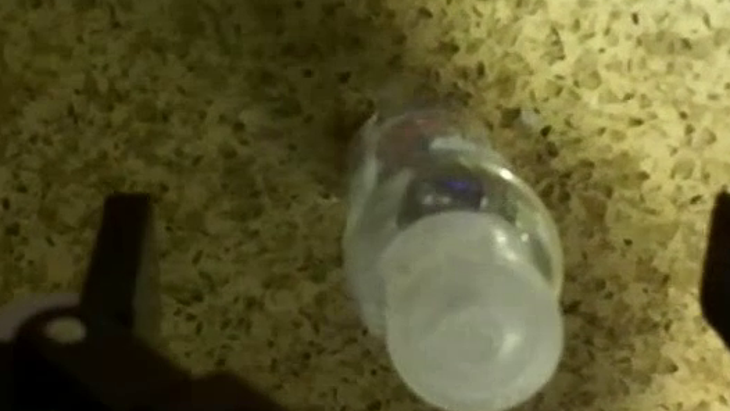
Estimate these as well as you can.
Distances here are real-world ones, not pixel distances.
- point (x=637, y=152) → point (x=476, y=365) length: 10 centimetres
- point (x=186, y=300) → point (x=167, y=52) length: 6 centimetres
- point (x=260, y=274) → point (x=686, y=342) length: 10 centimetres
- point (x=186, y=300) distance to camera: 24 centimetres
